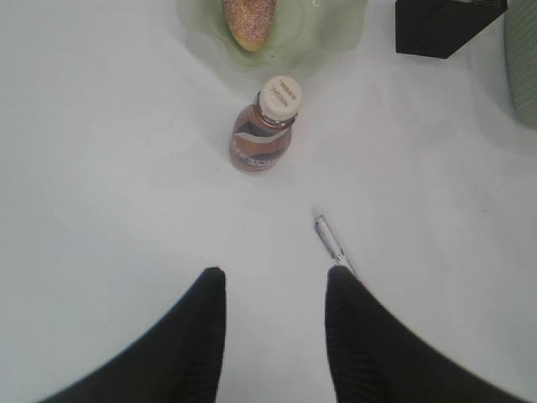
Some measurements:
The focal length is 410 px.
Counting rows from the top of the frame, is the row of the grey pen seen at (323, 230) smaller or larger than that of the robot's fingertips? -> smaller
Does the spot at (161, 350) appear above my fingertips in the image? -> no
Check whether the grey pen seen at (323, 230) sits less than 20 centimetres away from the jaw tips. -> no
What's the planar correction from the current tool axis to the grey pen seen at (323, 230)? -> right by 5.7 centimetres, down by 13.8 centimetres
